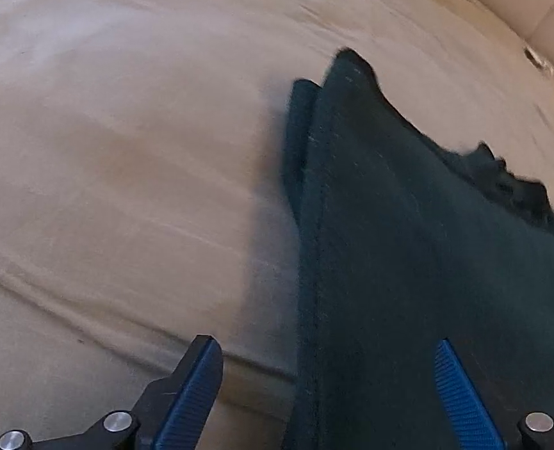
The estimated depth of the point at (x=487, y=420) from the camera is 7 cm.
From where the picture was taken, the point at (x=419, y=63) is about 45 cm away.
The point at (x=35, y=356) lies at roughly 11 cm from the camera.
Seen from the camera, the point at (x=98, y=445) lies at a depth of 6 cm.
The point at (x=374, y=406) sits 15 cm from the camera.
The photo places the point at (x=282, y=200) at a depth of 20 cm.
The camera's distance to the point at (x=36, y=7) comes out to 19 cm.
